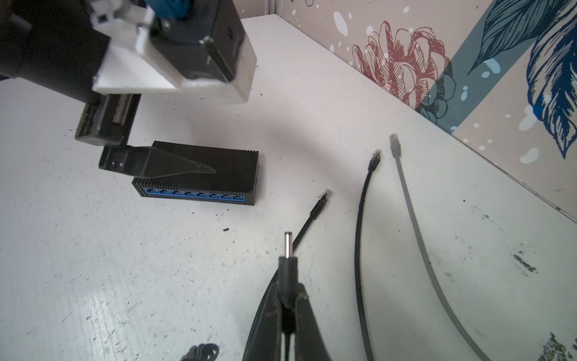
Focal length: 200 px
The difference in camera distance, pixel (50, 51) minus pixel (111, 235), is -118 millimetres.
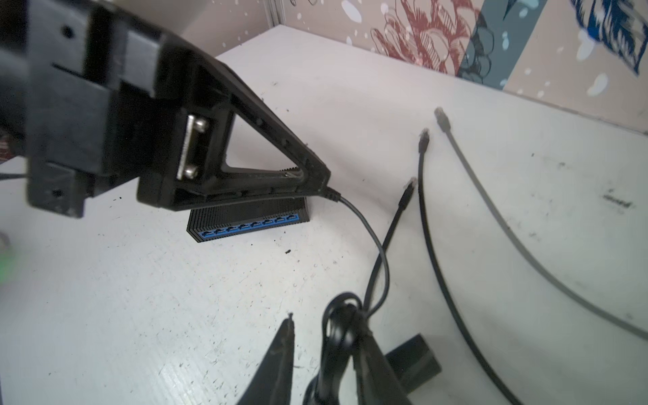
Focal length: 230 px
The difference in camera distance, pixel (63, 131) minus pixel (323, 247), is -195 millimetres.
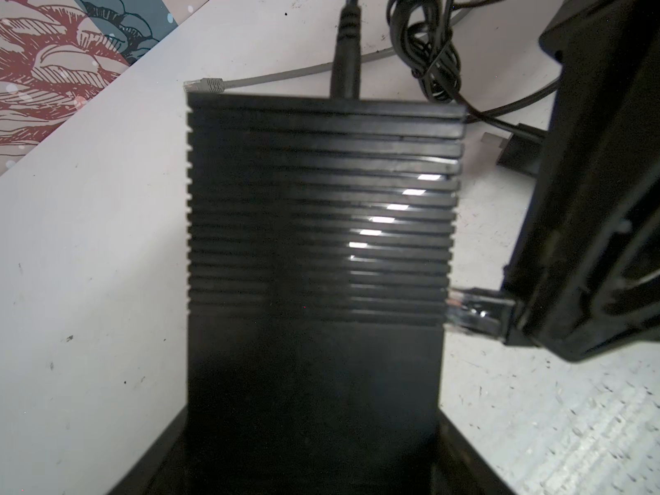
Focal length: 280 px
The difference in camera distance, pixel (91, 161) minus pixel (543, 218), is 214 millimetres.
